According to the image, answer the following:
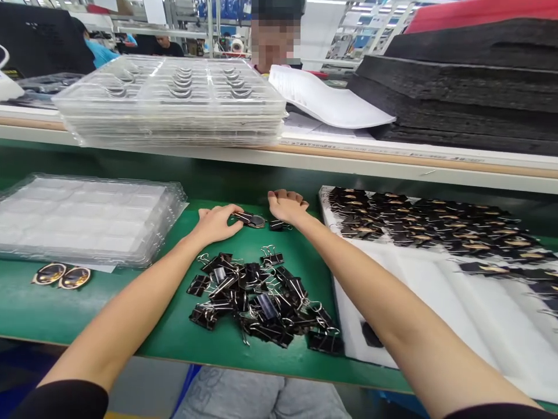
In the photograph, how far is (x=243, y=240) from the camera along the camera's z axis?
399mm

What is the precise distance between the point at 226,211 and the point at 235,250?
10.9cm

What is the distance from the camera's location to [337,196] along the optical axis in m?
0.51

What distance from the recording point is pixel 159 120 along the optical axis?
167 mm

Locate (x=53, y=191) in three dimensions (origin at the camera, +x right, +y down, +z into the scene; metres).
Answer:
(-0.496, -0.054, 0.303)

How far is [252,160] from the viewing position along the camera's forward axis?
0.29 meters

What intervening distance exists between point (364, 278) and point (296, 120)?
0.34 metres

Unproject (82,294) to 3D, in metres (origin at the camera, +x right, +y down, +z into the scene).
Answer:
(-0.326, 0.191, 0.238)

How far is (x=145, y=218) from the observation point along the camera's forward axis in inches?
12.67

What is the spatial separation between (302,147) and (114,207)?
39.7cm

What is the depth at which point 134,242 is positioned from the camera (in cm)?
28.3

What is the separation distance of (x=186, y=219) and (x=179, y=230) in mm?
42

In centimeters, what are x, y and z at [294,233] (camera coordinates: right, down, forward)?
(3.3, 7.7, 45.5)

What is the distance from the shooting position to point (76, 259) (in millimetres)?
249

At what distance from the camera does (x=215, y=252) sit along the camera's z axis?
1.167 ft

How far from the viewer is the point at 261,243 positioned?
1.337 ft

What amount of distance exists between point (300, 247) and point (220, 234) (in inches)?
7.45

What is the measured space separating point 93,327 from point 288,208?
393 mm
